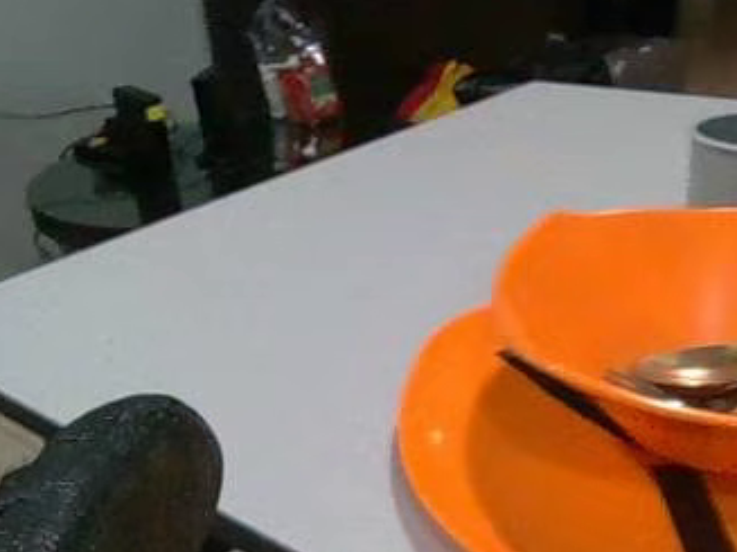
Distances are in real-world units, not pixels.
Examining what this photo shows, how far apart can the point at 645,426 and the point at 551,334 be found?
6.5cm

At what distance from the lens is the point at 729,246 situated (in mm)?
401

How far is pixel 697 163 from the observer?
0.468 metres

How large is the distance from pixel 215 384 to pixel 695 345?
0.219 meters

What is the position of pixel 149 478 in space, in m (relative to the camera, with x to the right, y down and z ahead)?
(-0.020, 0.019, 0.083)

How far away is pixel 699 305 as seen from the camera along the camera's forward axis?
394 millimetres

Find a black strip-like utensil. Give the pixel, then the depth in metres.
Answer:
(711, 541), 0.291 metres

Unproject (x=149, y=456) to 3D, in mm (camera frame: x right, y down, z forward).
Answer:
(-20, 17, 84)

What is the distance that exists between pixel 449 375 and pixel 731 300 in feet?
0.417

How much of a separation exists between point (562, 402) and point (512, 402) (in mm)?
21

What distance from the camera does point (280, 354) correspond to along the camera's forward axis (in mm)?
455

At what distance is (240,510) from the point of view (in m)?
0.340

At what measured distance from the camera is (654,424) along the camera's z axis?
0.297 meters

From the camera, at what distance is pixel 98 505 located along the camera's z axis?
0.242 ft

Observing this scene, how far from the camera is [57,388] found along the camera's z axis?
44.7cm
